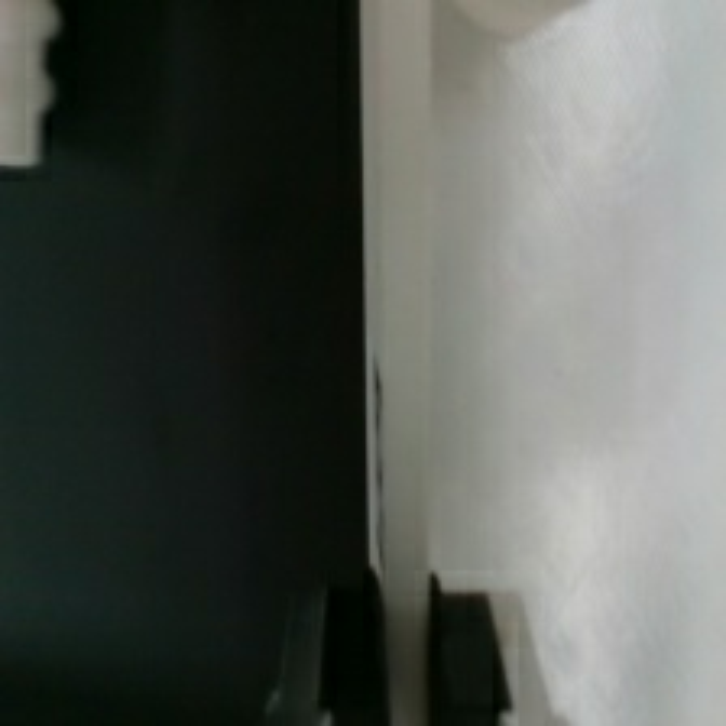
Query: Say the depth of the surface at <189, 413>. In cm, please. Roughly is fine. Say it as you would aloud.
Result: Fifteen centimetres
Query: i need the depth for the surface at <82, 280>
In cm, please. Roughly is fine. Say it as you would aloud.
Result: Fifteen centimetres
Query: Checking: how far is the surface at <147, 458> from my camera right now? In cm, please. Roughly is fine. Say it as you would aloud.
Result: Fifteen centimetres
